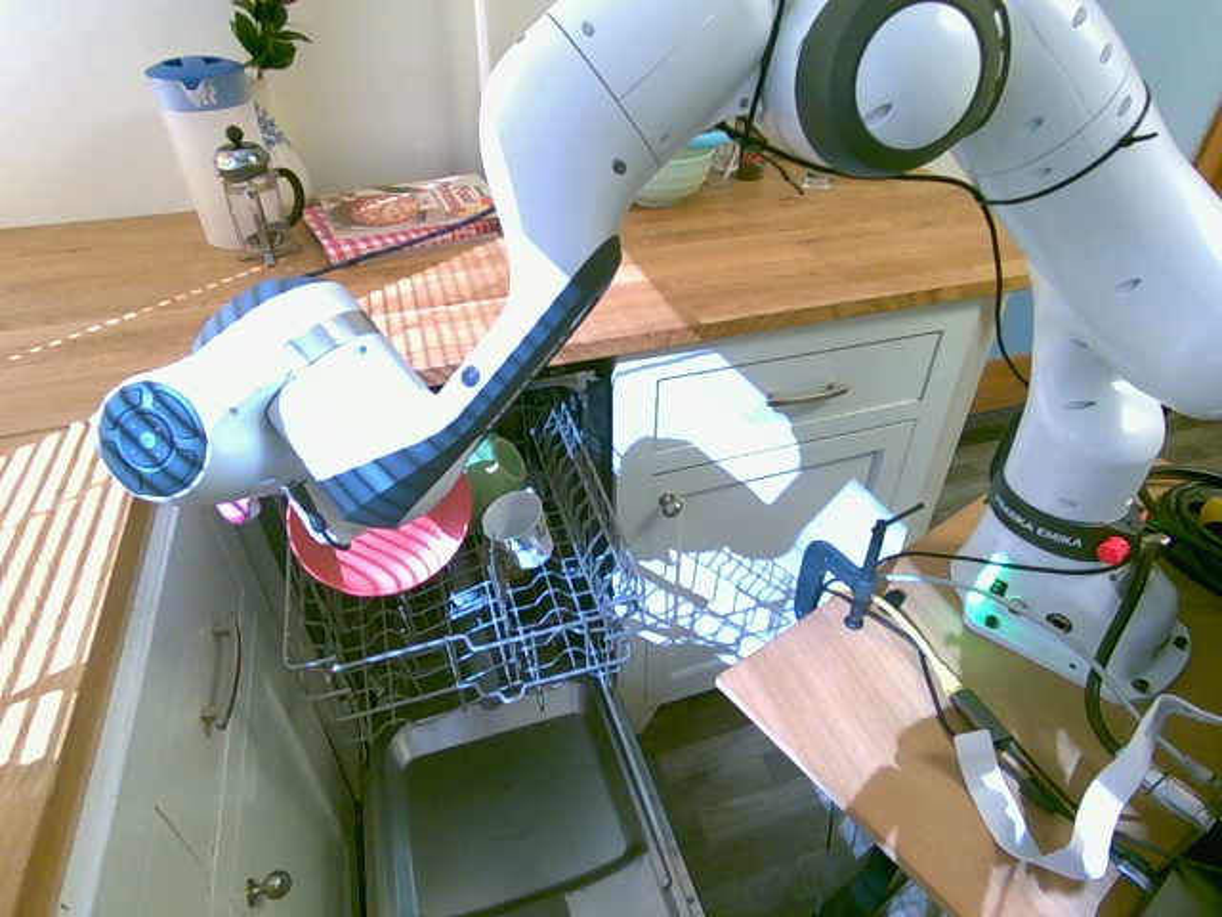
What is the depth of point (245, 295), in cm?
48.3
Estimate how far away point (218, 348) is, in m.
0.457
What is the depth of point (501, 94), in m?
0.417
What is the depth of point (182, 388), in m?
0.436
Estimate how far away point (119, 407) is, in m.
0.436
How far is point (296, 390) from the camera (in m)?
0.471
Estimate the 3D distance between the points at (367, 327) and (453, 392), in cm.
8.5
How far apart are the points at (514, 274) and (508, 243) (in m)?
0.018
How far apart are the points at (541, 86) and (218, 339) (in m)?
0.248
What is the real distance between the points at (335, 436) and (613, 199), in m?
0.225
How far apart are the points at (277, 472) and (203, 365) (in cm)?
12.2
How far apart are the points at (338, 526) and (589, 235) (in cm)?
33.5
